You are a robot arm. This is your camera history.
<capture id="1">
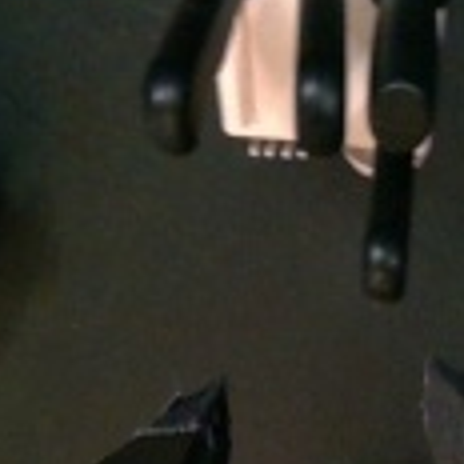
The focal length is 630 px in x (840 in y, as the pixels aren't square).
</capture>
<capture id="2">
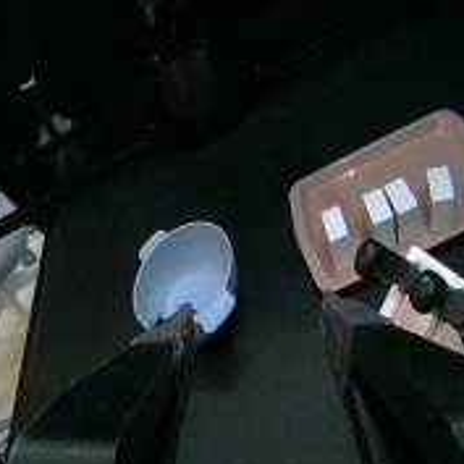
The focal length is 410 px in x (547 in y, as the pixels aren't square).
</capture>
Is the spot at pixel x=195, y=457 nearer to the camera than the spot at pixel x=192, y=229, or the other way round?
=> the spot at pixel x=195, y=457
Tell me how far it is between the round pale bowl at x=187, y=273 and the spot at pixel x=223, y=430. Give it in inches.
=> about 6.6 in
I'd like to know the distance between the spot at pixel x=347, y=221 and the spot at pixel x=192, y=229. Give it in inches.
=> about 7.4 in
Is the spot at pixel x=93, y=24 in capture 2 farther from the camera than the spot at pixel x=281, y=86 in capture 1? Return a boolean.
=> true
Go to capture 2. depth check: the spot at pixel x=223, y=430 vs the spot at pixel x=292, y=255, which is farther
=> the spot at pixel x=292, y=255
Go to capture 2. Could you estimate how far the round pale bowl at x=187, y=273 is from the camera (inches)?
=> about 20.3 in
